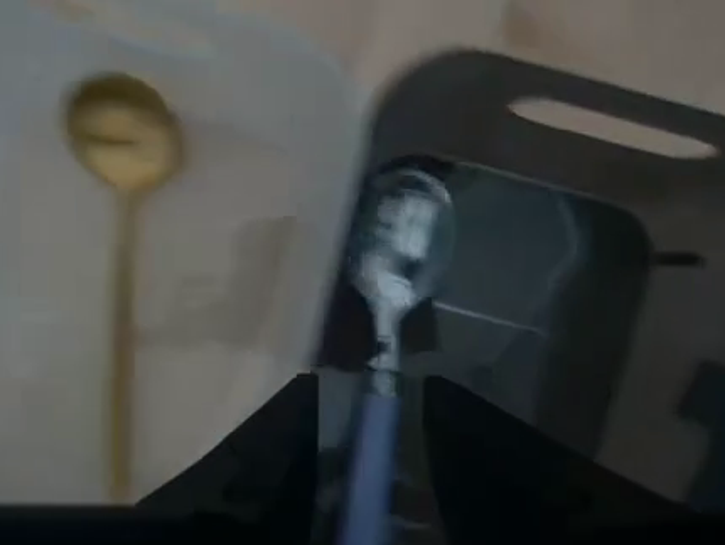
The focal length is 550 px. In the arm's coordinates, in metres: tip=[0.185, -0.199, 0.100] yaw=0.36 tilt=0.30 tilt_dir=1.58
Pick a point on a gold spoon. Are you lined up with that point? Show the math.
Gold spoon: at (122, 201)
Spot straight below the gripper: (323, 337)
Gap right in the image ≈ -0.079 m
Gap up in the image ≈ 0.054 m
Image right, in the arm's axes = (cos(yaw), sin(yaw)) = (cos(0.36), sin(0.36)) = (0.936, 0.352)
Image up, in the arm's axes = (-sin(yaw), cos(yaw)) = (-0.352, 0.936)
Move = gap right · image right + gap up · image up = -0.079 · (0.936, 0.352) + 0.054 · (-0.352, 0.936) = (-0.093, 0.023) m
New position = tip + move = (0.185, -0.199) + (-0.093, 0.023) = (0.092, -0.176) m
Length of the move = √((-0.093)² + 0.023²) = 0.096 m
Lined up (within 0.02 m)? 0.096 ≥ 0.02, so no
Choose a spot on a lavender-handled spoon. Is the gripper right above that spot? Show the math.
Lavender-handled spoon: at (386, 296)
Spot straight below the gripper: (323, 337)
Gap right in the image ≈ 0.022 m
Gap up in the image ≈ 0.018 m
Image right, in the arm's axes = (cos(yaw), sin(yaw)) = (cos(0.36), sin(0.36)) = (0.936, 0.352)
Image up, in the arm's axes = (-sin(yaw), cos(yaw)) = (-0.352, 0.936)
Move = gap right · image right + gap up · image up = 0.022 · (0.936, 0.352) + 0.018 · (-0.352, 0.936) = (0.014, 0.025) m
New position = tip + move = (0.185, -0.199) + (0.014, 0.025) = (0.199, -0.174) m
Length of the move = √(0.014² + 0.025²) = 0.029 m
Lined up (within 0.02 m)? 0.029 ≥ 0.02, so no
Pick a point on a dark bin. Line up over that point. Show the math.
Dark bin: at (594, 253)
Spot straight below the gripper: (323, 337)
Gap right in the image ≈ 0.115 m
Gap up in the image ≈ 0.034 m
Image right, in the arm's axes = (cos(yaw), sin(yaw)) = (cos(0.36), sin(0.36)) = (0.936, 0.352)
Image up, in the arm's axes = (-sin(yaw), cos(yaw)) = (-0.352, 0.936)
Move = gap right · image right + gap up · image up = 0.115 · (0.936, 0.352) + 0.034 · (-0.352, 0.936) = (0.096, 0.072) m
New position = tip + move = (0.185, -0.199) + (0.096, 0.072) = (0.281, -0.127) m
Length of the move = √(0.096² + 0.072²) = 0.120 m
Already lined up (within 0.02 m)? 0.120 ≥ 0.02, so no
